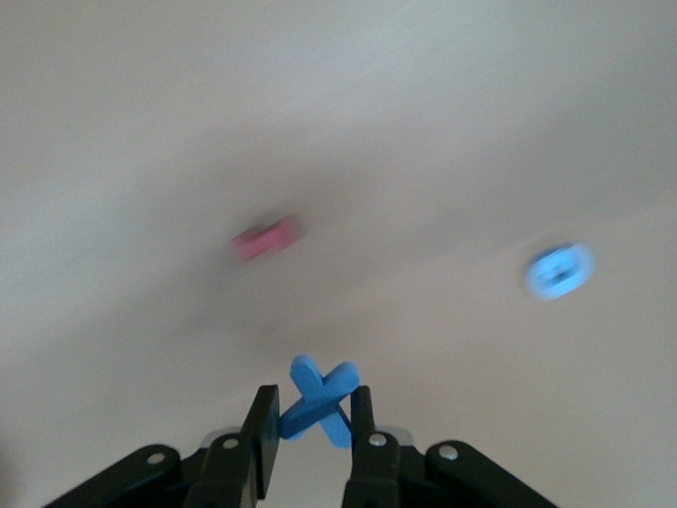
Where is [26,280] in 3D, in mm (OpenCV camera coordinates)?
(-197, 16, 254)

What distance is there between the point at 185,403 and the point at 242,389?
0.042 metres

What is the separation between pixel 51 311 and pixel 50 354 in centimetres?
3.2

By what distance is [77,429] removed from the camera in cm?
29.0

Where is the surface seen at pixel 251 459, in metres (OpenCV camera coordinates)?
(-0.025, 0.056, 0.111)

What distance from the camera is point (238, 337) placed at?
10.71 inches

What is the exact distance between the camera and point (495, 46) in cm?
22.2

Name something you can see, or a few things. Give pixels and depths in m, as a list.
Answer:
- small dark red letter (267, 239): 0.250 m

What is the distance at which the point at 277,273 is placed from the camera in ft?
0.849

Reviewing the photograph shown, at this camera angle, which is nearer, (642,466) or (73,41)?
(73,41)

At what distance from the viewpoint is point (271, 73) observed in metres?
0.223

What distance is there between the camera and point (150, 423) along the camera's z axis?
0.291 metres

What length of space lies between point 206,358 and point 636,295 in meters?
0.293

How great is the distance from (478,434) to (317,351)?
0.140 metres

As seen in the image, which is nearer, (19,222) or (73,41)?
(73,41)

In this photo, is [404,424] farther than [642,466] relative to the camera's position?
No

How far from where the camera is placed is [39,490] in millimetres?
306

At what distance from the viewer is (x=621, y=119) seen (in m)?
0.237
